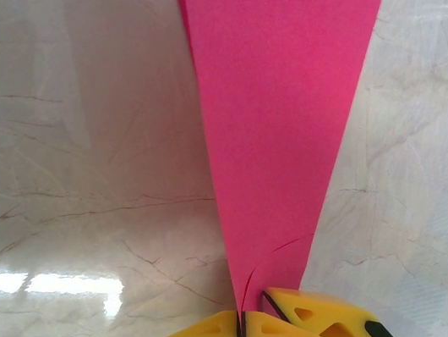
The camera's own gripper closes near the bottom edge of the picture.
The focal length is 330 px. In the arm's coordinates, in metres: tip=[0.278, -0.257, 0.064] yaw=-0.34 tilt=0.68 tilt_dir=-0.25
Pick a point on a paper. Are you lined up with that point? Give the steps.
Paper: at (279, 63)
Going straight down, the gripper lands at: (165, 261)
Error right in the picture ~ 0.052 m
Error up in the picture ~ 0.068 m
Picture right, in the arm's axes = (cos(yaw), sin(yaw)) = (cos(-0.34), sin(-0.34)) = (0.943, -0.333)
Picture up, in the arm's axes = (-sin(yaw), cos(yaw)) = (0.333, 0.943)
Move = error right * picture right + error up * picture up = 0.052 * (0.943, -0.333) + 0.068 * (0.333, 0.943) = (0.072, 0.047) m
Goal = tip + move = (0.278, -0.257) + (0.072, 0.047) = (0.350, -0.210) m
Distance to move = sqrt(0.072**2 + 0.047**2) = 0.086 m
Lined up (within 0.02 m)? 0.086 >= 0.02, so no
